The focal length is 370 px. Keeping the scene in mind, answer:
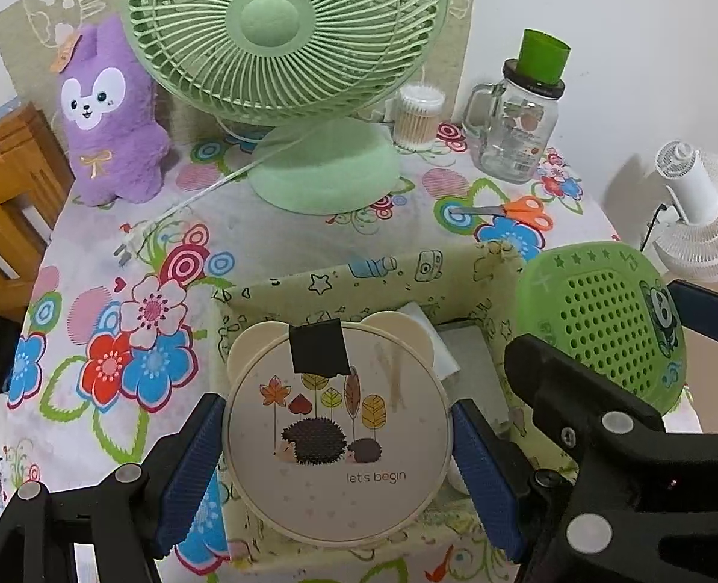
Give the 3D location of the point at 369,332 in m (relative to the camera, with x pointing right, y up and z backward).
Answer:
(0.004, -0.013, -0.121)

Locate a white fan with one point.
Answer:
[704, 215]

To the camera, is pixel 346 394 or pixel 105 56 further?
pixel 105 56

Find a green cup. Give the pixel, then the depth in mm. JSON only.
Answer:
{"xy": [543, 59], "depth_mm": 286}

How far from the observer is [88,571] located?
0.165 metres

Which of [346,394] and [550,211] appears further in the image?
[550,211]

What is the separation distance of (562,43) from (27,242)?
80.9cm

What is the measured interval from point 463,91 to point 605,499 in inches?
20.89

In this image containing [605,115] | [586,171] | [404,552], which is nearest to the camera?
[404,552]

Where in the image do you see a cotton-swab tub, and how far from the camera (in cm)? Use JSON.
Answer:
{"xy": [419, 115], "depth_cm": 39.5}

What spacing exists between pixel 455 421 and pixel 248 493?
6.8 cm

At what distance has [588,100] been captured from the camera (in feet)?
1.566

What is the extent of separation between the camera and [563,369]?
0.260ft

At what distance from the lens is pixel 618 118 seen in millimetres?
510

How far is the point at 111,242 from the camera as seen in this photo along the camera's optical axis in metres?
0.337

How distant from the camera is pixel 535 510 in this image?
0.064 metres

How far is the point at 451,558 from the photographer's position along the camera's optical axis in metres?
0.205

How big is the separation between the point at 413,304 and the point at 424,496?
14.9 cm

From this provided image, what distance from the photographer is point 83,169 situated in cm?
31.4

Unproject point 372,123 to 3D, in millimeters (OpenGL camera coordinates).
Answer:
(21, 231, -470)

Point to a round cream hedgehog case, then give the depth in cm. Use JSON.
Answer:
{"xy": [337, 440], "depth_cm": 10.6}

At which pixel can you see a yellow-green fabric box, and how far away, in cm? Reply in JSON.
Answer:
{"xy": [374, 274], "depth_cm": 21.3}

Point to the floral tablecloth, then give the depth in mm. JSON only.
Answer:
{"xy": [138, 257], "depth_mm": 327}
